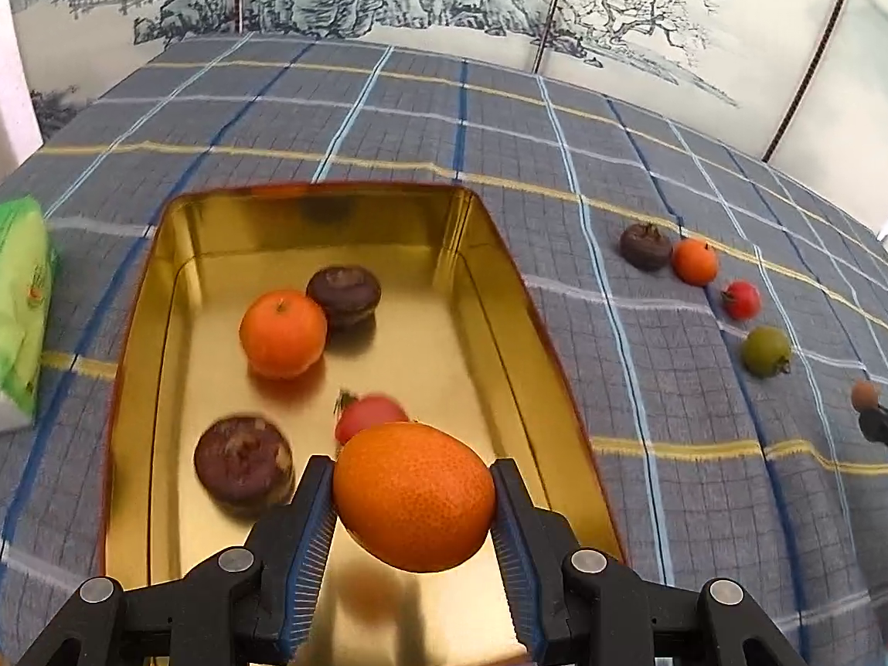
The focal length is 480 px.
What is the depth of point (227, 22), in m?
0.60
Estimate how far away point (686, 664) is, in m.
0.06
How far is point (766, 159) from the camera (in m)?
0.68
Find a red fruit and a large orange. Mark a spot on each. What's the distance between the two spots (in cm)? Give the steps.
Red fruit: at (740, 299), depth ≈ 29.5 cm
Large orange: at (414, 494), depth ≈ 9.6 cm
Offset across the image ≈ 25.8 cm
Depth offset = 29.5 − 9.6 = 19.9 cm
Distance = √(offset across the image² + depth offset²) = √(25.8² + 19.9²) = 32.6 cm
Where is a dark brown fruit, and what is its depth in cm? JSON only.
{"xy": [243, 459], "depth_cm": 17.3}
